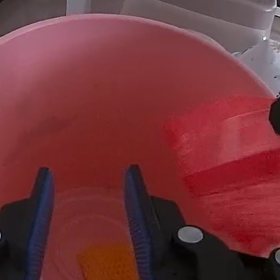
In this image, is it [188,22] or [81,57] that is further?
[188,22]

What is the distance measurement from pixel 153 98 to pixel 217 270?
0.720ft

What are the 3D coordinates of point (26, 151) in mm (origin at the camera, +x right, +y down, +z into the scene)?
(-101, 12, 277)

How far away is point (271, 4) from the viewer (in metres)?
0.488

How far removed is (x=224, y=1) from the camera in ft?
1.546

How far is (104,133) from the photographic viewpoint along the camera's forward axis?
0.310m

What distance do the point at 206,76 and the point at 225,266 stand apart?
0.657 ft

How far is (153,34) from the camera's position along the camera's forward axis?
25.5cm

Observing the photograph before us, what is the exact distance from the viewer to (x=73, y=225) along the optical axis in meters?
0.318

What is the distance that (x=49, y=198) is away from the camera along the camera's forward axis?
108mm

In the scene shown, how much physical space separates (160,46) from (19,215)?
0.203 metres

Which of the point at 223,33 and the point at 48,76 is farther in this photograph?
the point at 223,33

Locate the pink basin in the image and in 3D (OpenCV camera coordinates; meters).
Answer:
(0, 107), at (-0.103, -0.023, 0.221)

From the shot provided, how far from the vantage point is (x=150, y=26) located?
0.829 feet

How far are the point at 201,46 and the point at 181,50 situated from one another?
0.018 m

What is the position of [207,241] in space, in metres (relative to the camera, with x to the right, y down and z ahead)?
(0.019, 0.028, 0.083)

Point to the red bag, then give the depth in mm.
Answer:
(237, 169), 152 mm

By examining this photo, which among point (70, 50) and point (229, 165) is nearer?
point (229, 165)

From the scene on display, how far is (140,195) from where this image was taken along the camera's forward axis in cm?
10.4

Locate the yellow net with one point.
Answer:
(113, 271)
